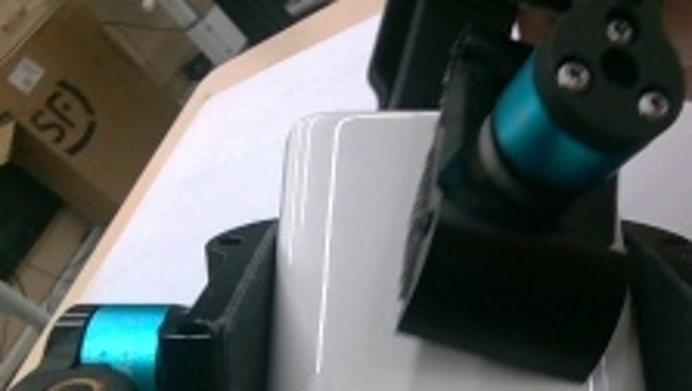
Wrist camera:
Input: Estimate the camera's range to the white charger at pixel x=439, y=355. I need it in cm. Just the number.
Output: 8.4
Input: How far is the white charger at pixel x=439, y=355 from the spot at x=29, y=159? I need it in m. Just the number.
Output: 3.155
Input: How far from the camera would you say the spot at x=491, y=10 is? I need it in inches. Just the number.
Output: 5.8
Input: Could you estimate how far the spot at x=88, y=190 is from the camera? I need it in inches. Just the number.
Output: 117.2
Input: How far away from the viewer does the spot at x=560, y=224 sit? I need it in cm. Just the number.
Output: 7.8
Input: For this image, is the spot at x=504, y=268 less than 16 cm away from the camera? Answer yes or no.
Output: Yes.
